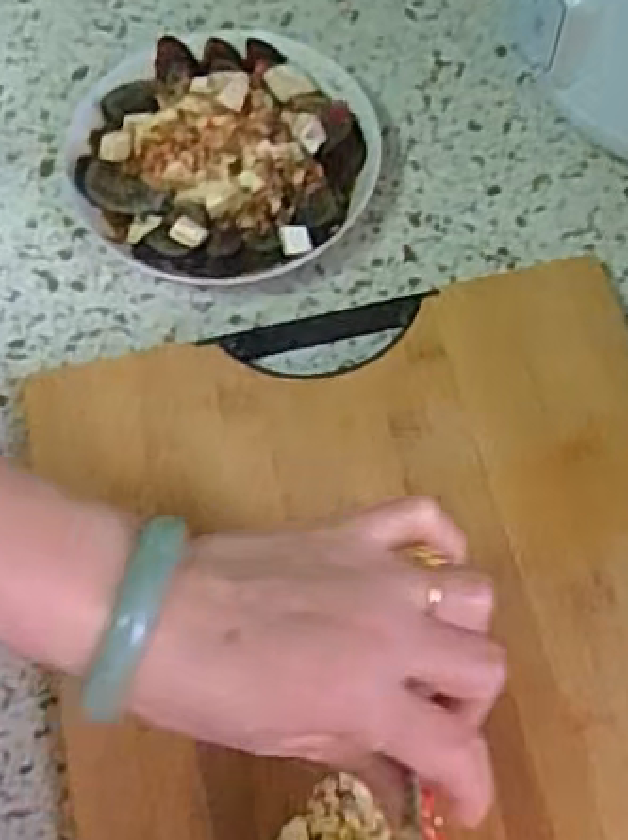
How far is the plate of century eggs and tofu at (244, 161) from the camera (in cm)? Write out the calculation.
Opposite edges: (64, 157), (383, 157)
Actual size ≈ 17.4 cm
Apparent size = 383 - 64 = 319 px
Focal length ≈ 1080 px
Depth = focal length × actual size / apparent size = 1080 × 17.4 / 319 = 58.9 cm
